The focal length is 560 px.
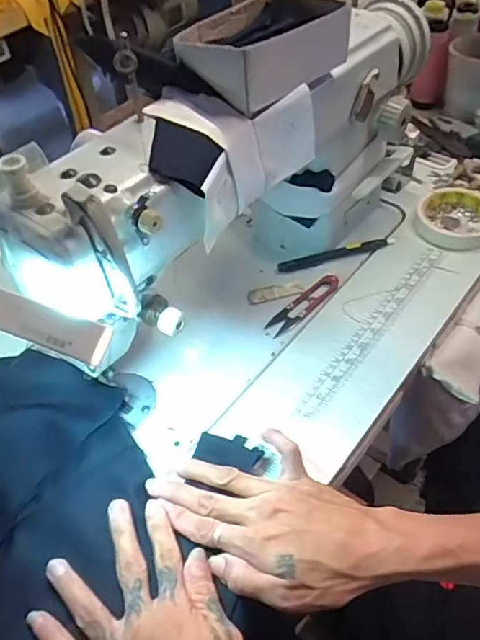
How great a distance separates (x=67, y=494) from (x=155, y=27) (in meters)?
1.48

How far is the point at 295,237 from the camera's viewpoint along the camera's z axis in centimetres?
62.5

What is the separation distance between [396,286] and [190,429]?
0.27 metres

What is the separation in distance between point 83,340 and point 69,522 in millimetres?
201

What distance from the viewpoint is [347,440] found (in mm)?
577

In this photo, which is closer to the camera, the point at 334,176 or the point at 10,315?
the point at 10,315

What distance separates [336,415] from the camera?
57.9 centimetres

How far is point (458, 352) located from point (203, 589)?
35.0 centimetres

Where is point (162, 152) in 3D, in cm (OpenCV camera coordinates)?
(-5.3, -11.6, 39.8)

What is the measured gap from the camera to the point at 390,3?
1.914 ft

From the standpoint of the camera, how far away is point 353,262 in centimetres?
63.3

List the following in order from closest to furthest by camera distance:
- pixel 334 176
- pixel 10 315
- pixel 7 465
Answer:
pixel 10 315 → pixel 7 465 → pixel 334 176

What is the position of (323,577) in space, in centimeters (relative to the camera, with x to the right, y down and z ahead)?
(5.6, 17.5, 36.5)

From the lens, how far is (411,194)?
72.1cm

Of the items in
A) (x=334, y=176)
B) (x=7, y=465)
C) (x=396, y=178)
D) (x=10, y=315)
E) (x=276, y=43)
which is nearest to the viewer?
(x=10, y=315)

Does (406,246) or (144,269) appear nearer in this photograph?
(144,269)

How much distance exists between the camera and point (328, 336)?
563 millimetres

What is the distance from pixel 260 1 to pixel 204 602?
0.47 m

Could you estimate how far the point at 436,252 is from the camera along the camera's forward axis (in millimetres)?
638

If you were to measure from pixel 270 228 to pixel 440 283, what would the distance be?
197 millimetres

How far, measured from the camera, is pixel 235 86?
1.411ft

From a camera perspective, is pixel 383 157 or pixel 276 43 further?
pixel 383 157

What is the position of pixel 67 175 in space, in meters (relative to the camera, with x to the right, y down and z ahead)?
(-0.114, -0.095, 0.381)
